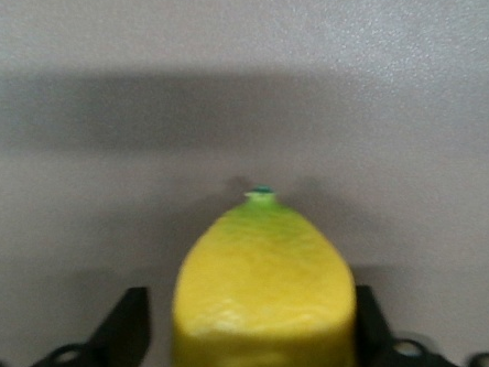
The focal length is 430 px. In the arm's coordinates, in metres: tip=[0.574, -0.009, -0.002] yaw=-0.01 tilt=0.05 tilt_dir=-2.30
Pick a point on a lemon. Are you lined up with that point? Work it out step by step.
Lemon: pixel (261, 298)
Spot straight below the gripper: (250, 297)
Error right in the picture: about 0.009 m
Error up in the picture: about 0.028 m
Picture right, in the arm's axes = (cos(yaw), sin(yaw)) = (cos(-0.01), sin(-0.01)) = (1.000, -0.010)
Picture up, in the arm's axes = (-sin(yaw), cos(yaw)) = (0.010, 1.000)
Move = error right * picture right + error up * picture up = 0.009 * (1.000, -0.010) + 0.028 * (0.010, 1.000) = (0.009, 0.028) m
Target = tip + move = (0.574, -0.009) + (0.009, 0.028) = (0.583, 0.019) m
Length of the move = sqrt(0.009^2 + 0.028^2) = 0.029 m
Lined up (within 0.02 m)? 0.029 >= 0.02, so no
